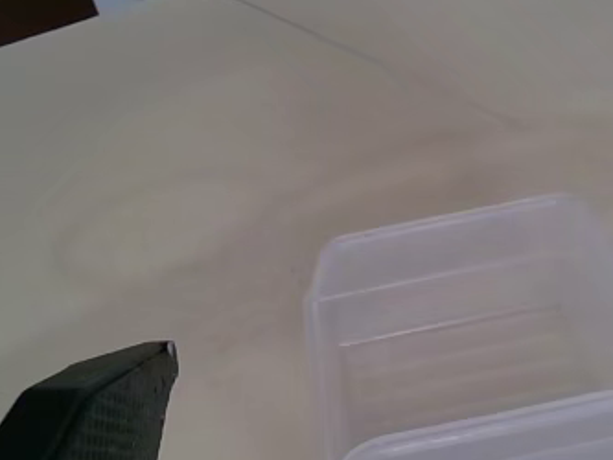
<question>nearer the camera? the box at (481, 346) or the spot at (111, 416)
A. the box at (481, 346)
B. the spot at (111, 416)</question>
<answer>B. the spot at (111, 416)</answer>
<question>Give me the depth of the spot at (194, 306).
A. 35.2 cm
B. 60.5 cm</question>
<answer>A. 35.2 cm</answer>
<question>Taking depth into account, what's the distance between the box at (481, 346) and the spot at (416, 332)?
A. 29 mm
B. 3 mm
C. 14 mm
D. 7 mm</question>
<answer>A. 29 mm</answer>
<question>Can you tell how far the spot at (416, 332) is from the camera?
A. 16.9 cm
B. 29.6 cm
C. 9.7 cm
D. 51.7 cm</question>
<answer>B. 29.6 cm</answer>
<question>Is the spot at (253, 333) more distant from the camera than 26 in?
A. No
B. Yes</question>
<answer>A. No</answer>
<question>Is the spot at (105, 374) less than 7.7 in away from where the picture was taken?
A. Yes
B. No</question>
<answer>A. Yes</answer>
